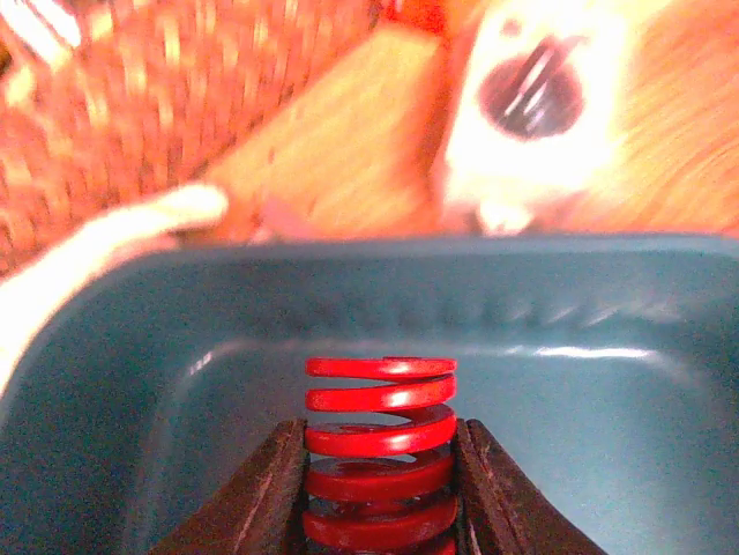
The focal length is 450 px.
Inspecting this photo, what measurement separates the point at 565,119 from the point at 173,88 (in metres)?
0.162

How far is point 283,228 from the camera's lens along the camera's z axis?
0.199 m

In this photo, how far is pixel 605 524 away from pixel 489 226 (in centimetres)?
11.7

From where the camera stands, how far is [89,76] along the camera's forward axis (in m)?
0.169

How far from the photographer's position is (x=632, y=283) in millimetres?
131

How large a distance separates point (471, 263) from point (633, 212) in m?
0.106

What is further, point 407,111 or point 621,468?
point 407,111

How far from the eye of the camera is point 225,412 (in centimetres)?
18.5

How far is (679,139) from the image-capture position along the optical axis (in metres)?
0.201

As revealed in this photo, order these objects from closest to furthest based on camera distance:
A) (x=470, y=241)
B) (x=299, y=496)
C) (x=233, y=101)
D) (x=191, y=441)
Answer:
(x=299, y=496)
(x=470, y=241)
(x=191, y=441)
(x=233, y=101)

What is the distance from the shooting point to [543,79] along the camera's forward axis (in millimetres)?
155

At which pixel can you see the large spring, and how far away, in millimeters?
(382,446), 74 millimeters

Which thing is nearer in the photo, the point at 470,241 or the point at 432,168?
the point at 470,241

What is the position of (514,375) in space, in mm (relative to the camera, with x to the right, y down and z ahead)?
(52, 35, 171)

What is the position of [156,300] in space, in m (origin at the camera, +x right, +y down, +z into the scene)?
(-0.078, 0.006, 0.158)

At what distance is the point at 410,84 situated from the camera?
242mm

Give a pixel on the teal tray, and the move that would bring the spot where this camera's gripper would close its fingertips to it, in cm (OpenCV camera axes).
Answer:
[577, 383], offset (7.3, 0.3, 7.0)

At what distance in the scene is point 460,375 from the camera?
0.174 metres

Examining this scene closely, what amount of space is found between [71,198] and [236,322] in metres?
0.092
